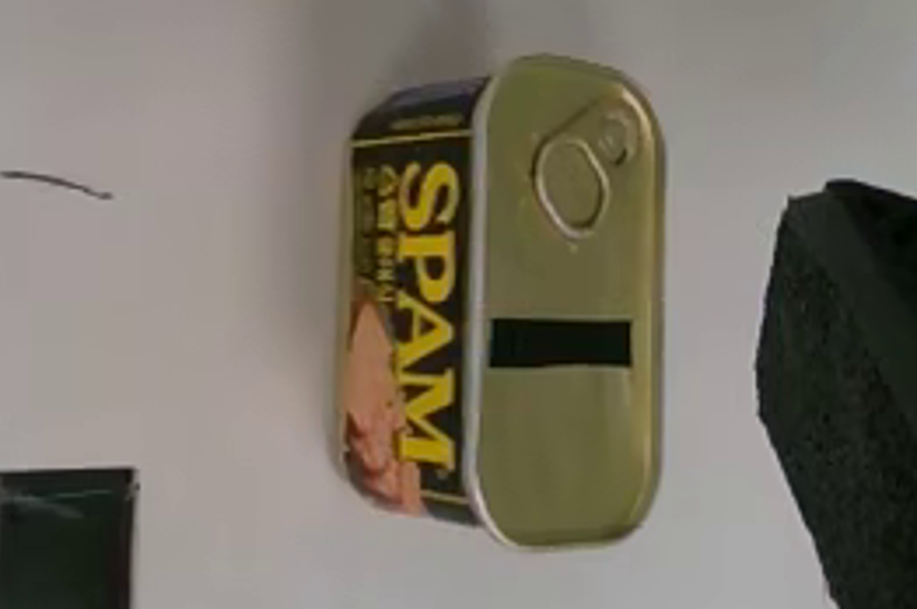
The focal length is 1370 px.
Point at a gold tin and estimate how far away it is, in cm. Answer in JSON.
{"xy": [509, 194], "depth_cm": 26.9}
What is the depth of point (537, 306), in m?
0.272
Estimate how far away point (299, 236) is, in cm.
29.8
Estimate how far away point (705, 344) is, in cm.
36.8
